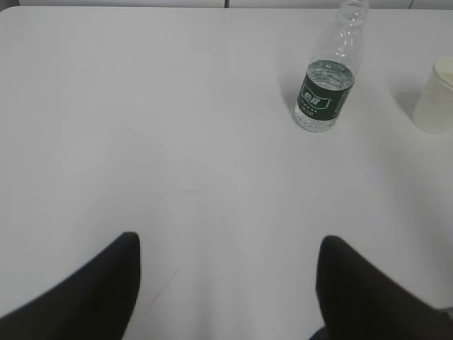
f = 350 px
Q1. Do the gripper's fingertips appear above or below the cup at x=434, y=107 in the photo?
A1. The gripper's fingertips appear below the cup at x=434, y=107 in the photo.

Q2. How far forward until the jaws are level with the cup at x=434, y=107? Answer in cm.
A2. About 35.0 cm.

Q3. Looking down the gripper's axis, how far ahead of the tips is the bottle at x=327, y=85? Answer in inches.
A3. The bottle at x=327, y=85: 12.2 in.

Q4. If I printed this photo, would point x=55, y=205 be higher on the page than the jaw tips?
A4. Yes.

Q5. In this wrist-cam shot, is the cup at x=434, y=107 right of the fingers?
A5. Yes

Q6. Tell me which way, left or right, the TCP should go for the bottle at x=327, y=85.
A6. Right.

